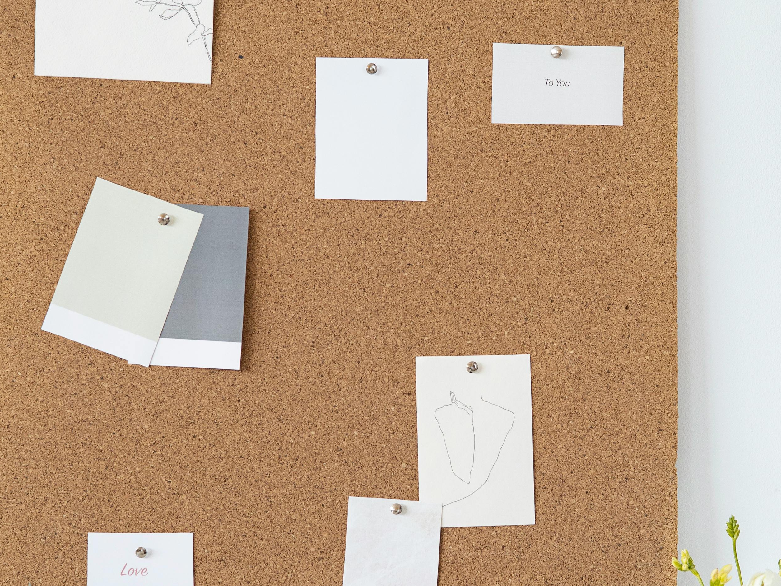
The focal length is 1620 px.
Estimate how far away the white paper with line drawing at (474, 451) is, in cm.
146.3
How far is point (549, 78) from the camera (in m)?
1.46
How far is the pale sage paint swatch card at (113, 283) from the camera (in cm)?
143.8
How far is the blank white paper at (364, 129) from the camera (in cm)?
145.1
